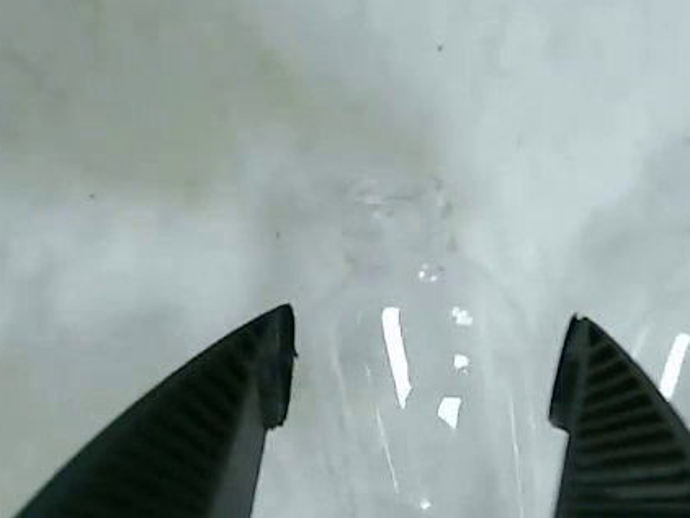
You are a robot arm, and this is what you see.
In this photo, of the spot at (340, 386) and the spot at (92, 154), the more distant one is the spot at (340, 386).
In this image, the depth of the spot at (581, 291) is roughly 156 mm.
The depth of the spot at (671, 231) is 153 mm.
The estimated depth of the spot at (602, 167) from the camera is 148 mm.
The spot at (340, 386) and the spot at (671, 231) sit about 77 mm from each other.
